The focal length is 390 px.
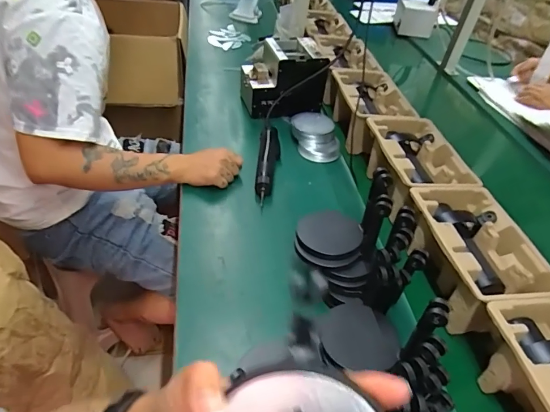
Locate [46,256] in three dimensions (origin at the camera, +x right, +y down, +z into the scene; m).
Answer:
(-0.509, 0.112, 0.873)

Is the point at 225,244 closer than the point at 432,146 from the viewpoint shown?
Yes

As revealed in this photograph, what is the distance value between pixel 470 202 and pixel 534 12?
168.2 centimetres

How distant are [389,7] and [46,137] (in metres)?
1.534

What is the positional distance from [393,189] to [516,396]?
1.242 feet

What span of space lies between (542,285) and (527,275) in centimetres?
3.2

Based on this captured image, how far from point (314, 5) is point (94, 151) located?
1040 millimetres

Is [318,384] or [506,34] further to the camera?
[506,34]

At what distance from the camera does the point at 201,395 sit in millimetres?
188

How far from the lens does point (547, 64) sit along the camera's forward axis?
112.6cm

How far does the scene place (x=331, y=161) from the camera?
84.8 centimetres

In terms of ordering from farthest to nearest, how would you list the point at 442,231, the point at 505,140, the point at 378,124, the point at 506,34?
the point at 506,34
the point at 505,140
the point at 378,124
the point at 442,231

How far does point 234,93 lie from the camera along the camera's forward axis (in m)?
0.976

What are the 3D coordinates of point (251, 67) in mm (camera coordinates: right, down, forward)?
(-57, -333, 946)

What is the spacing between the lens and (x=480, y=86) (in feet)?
4.009

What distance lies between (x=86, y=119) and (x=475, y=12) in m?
1.183

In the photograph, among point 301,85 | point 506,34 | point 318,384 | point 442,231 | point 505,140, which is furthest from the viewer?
point 506,34

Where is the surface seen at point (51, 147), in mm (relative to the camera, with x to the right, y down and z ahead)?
(-364, -94, 638)

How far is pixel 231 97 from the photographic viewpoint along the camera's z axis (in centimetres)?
98.1

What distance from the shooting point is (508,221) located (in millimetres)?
619

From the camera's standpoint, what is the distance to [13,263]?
2.432 ft

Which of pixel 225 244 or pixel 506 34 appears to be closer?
pixel 225 244

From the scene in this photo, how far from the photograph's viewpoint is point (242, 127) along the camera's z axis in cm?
89.4
